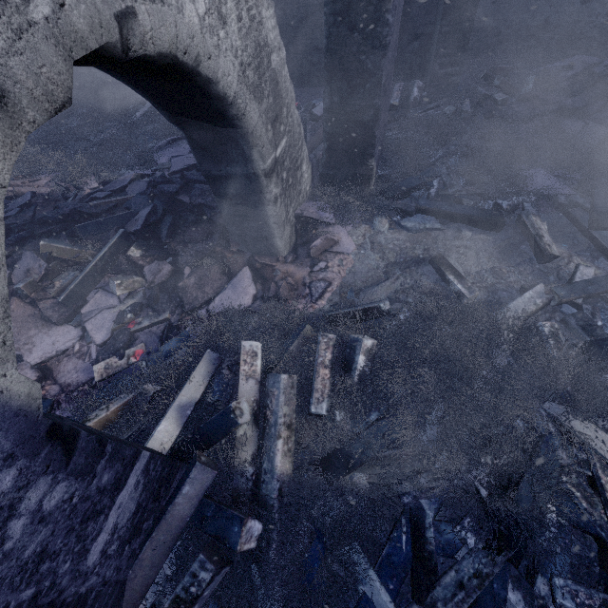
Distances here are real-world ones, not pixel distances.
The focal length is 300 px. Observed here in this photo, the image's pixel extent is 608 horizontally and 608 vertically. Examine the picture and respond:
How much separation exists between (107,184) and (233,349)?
456 centimetres

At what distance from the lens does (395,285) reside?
163 inches

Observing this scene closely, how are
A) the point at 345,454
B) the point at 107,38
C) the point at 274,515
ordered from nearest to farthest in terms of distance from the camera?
the point at 107,38 → the point at 274,515 → the point at 345,454

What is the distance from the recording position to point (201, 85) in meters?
2.41

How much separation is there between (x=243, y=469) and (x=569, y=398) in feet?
10.1

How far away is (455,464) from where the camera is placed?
106 inches

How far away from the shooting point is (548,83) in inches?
239

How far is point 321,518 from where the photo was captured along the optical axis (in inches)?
101

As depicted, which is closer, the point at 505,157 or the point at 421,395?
the point at 421,395

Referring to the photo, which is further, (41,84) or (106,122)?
(106,122)

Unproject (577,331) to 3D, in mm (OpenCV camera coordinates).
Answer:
(3048, 302, 3393)

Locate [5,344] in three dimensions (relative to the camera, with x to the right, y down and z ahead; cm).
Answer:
(-131, 18, 134)

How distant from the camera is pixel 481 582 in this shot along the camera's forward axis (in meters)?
2.30

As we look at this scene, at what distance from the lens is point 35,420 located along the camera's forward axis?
150 cm

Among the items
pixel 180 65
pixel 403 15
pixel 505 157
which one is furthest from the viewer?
pixel 403 15

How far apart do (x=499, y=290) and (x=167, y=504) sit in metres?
4.34

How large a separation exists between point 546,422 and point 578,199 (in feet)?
11.7

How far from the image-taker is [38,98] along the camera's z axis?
1.32 meters

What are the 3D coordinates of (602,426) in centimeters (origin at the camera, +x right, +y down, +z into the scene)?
(251, 102, 255)

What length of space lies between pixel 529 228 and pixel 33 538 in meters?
5.78

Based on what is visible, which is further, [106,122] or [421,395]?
[106,122]

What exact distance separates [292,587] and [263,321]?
2.55 metres

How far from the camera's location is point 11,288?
4.46 m
